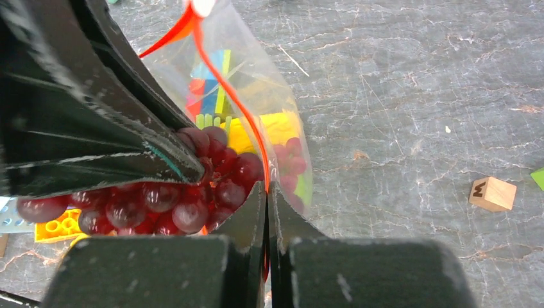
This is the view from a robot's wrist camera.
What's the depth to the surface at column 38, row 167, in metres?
0.108 m
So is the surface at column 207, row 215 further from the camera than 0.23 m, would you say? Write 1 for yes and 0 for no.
0
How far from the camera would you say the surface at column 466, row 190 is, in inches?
13.5 in
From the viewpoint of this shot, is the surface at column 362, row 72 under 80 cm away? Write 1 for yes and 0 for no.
1
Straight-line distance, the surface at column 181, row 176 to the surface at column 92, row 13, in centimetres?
8.0 cm
